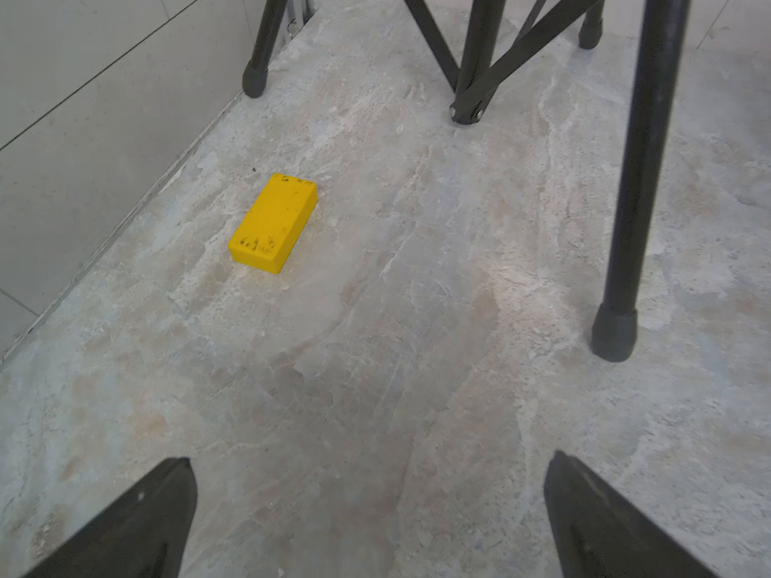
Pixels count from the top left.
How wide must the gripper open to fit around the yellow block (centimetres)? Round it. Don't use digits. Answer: three centimetres
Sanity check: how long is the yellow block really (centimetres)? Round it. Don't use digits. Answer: six centimetres
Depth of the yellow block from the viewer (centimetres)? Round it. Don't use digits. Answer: twenty-two centimetres
